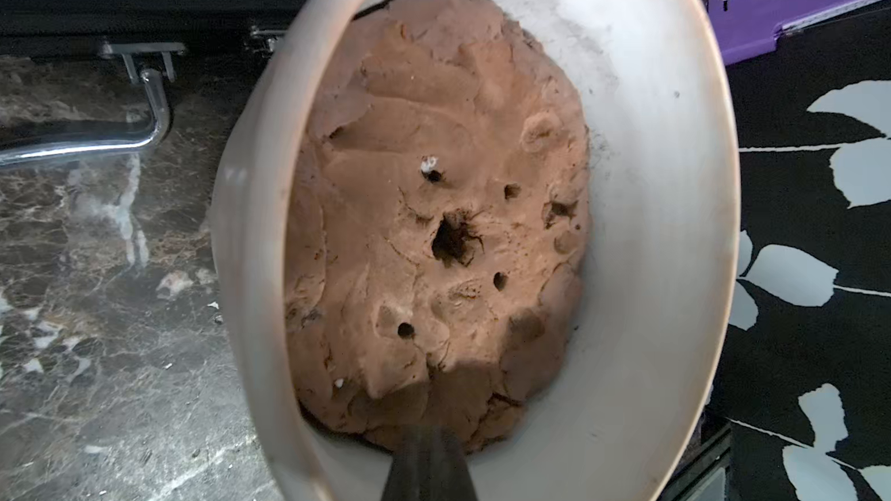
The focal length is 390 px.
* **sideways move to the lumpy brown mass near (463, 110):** 0.011 metres to the right
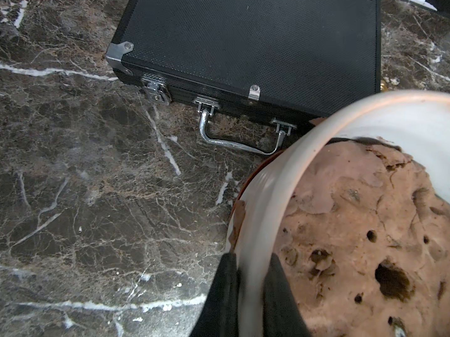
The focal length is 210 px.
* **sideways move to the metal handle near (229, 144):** 0.025 metres to the left
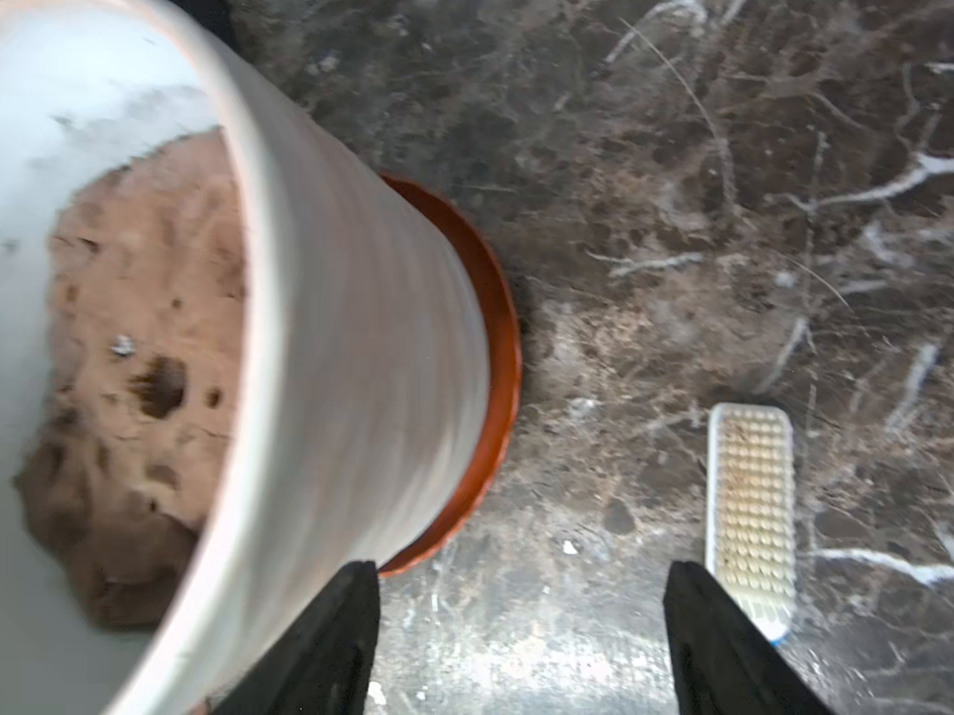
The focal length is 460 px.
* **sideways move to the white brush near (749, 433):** 0.106 metres to the right
